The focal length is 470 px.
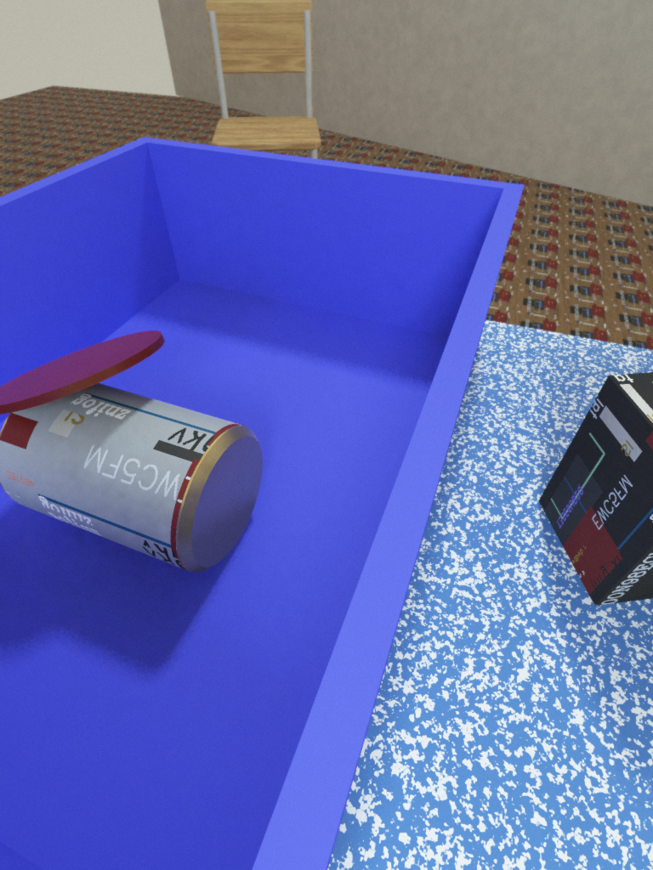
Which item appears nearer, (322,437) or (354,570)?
(354,570)

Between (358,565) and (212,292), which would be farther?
(212,292)

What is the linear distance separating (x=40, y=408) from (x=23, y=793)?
157mm

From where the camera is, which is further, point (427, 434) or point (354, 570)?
point (354, 570)

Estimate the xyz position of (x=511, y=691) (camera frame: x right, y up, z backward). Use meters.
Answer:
(0.082, -0.113, -0.206)

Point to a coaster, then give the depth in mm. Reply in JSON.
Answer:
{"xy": [77, 370], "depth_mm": 213}

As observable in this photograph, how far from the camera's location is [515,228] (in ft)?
7.848

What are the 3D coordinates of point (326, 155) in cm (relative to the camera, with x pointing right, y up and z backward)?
(-0.3, 194.5, -324.4)

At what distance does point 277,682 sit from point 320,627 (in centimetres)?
3.1

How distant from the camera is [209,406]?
0.330m

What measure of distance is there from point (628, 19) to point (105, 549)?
3300 millimetres

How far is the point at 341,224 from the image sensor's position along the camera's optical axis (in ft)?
1.178

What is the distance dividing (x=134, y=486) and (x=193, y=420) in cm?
3.9

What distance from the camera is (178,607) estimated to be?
0.229 m

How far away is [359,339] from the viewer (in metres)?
0.387

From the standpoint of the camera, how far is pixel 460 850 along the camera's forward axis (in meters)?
0.170

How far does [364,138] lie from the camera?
351.4 cm

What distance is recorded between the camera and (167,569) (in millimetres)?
243
